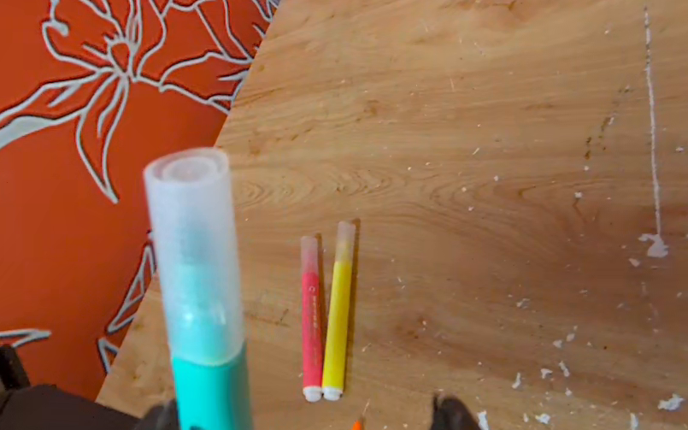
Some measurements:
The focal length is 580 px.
[request] What's the z-distance of the red-pink pen located at (309, 315) from the camera?
a: 50cm
b: 178cm
c: 94cm
d: 337cm
[reply] a
[request] Find which of pixel (308, 368) and pixel (652, 190) lies farther from the camera.
a: pixel (652, 190)
b: pixel (308, 368)
[reply] b
[request] Range to pixel (637, 230)?
a: 36cm
b: 16cm
[reply] a
[request] How far is pixel (637, 230) away from the red-pink pen located at (309, 315)?
a: 25cm
b: 6cm
c: 13cm
[reply] a
[request] Estimate the camera's range to pixel (556, 261).
a: 38cm
b: 21cm
[reply] a
[request] Give me the direct distance from pixel (556, 261) to pixel (486, 228).
a: 11cm
b: 6cm
c: 21cm
d: 3cm
[reply] b
